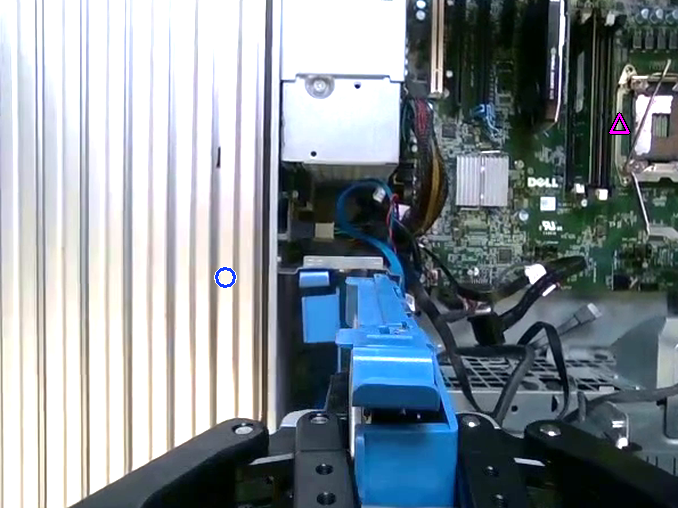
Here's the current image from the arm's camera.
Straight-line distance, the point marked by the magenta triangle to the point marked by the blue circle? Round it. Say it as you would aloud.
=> Thirty-seven centimetres
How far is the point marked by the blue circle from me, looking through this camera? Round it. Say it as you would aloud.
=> Forty-one centimetres
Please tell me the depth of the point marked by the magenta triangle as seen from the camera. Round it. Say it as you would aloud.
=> Thirty-eight centimetres
